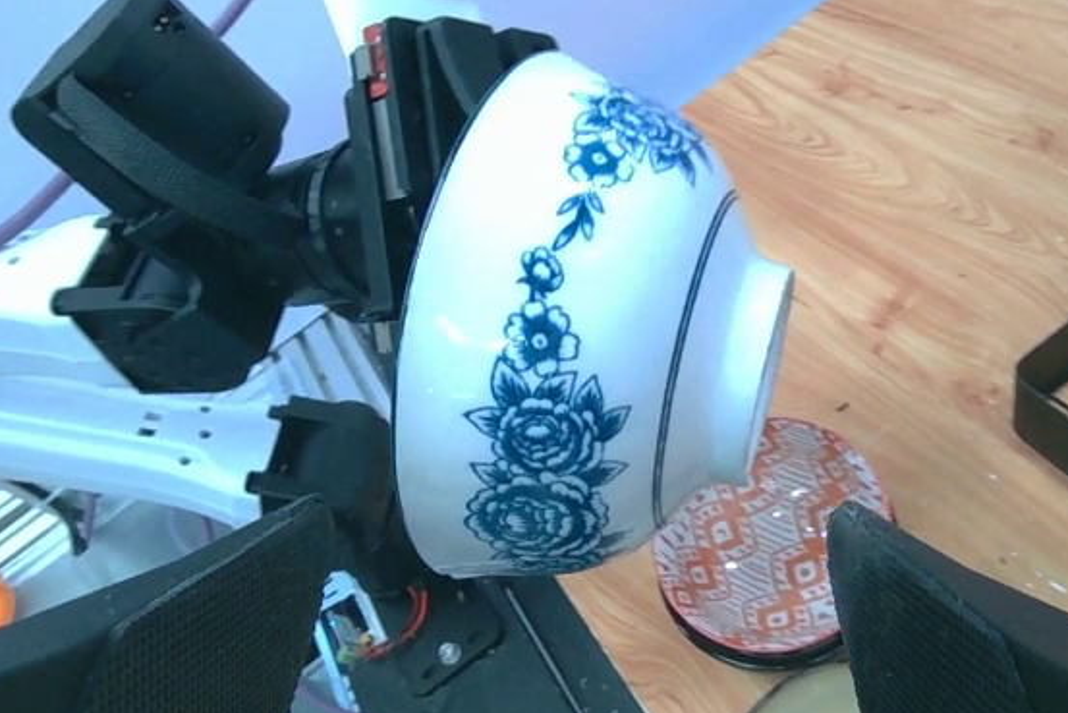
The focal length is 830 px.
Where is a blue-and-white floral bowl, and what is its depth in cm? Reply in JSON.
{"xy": [597, 296], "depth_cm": 13.9}
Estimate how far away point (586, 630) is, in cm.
51.2
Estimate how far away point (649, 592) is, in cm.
50.6
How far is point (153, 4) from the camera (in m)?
0.252
